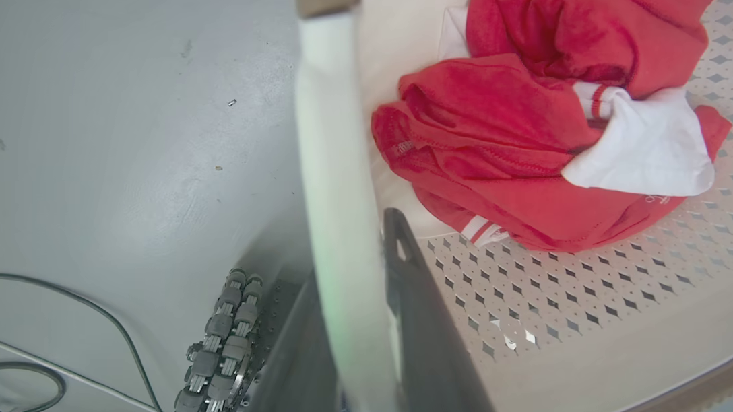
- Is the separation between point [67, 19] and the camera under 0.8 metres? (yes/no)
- Yes.
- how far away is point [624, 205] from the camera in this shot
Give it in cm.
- 20.4 centimetres.
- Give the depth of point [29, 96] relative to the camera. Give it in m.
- 0.369 metres.
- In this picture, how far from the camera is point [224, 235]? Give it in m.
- 0.432 metres.
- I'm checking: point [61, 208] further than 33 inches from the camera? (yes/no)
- No.
